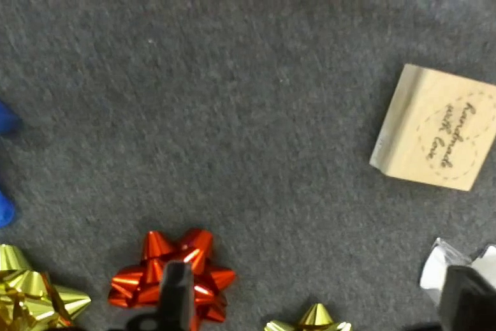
Is the width of the little block above 4 centimetres? (yes/no)
yes
For this image, determine the depth of the little block.
around 22.3 centimetres
